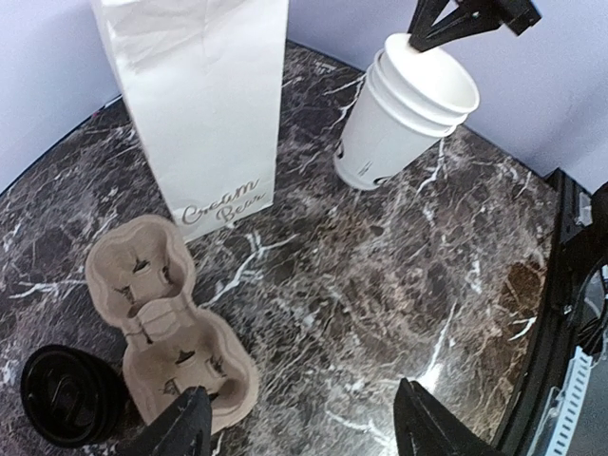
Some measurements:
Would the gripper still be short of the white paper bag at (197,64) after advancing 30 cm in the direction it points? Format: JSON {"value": false}
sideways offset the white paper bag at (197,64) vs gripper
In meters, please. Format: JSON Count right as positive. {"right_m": -0.066}
